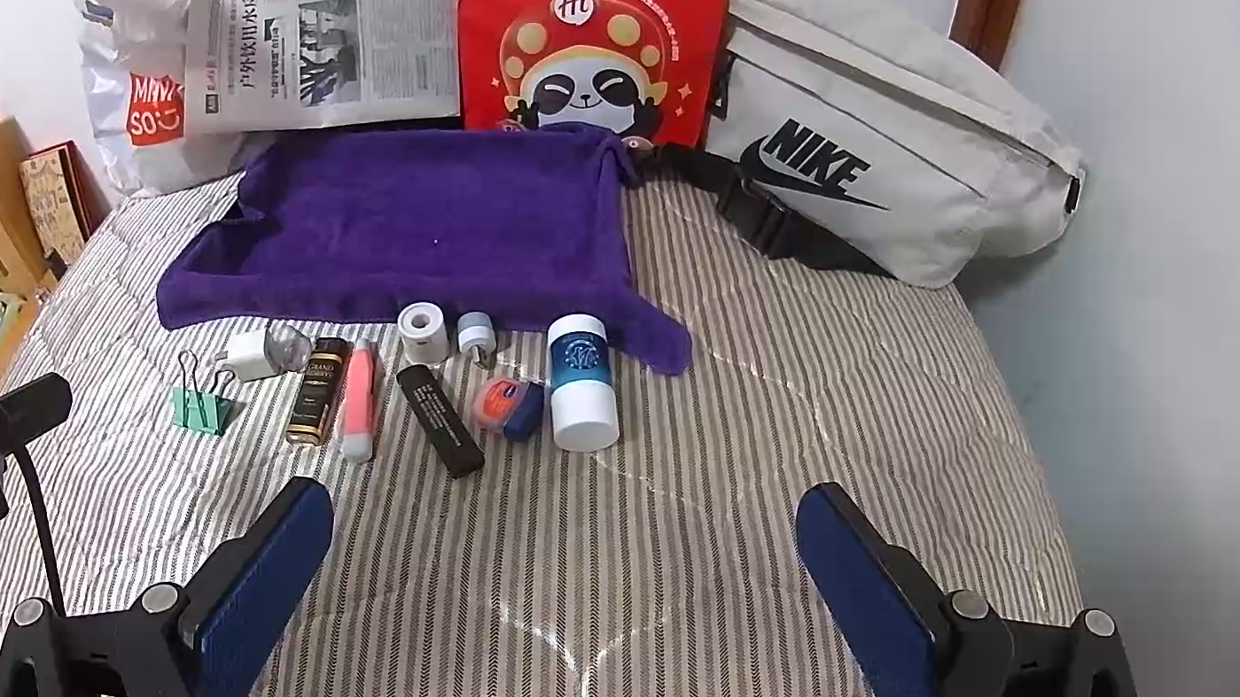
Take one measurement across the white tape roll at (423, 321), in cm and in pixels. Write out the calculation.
Actual size ≈ 3.9 cm
Edges: (418, 303), (428, 365)
Apparent size = √((428 - 418)² + (365 - 303)²) = 63 px
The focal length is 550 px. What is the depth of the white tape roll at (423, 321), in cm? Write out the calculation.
Depth = focal length × actual size / apparent size = 550 × 3.9 / 63 = 34.0 cm
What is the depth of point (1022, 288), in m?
0.440
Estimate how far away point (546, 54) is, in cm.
43.6
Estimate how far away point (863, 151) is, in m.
0.372
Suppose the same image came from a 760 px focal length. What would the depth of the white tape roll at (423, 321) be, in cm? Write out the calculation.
Depth = focal length × actual size / apparent size = 760 × 3.9 / 63 = 47.0 cm
